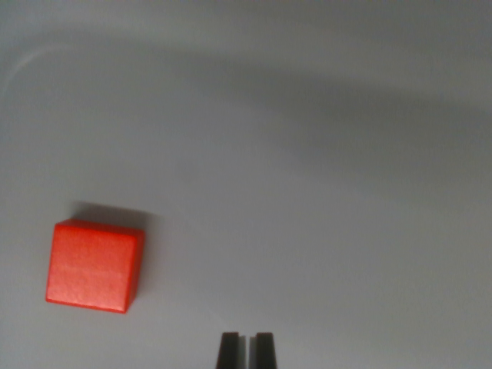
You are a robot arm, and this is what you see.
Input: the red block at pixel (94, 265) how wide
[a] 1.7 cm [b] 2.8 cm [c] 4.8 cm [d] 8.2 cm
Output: [c]
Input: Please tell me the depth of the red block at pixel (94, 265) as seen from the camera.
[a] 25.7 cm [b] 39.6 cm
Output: [a]
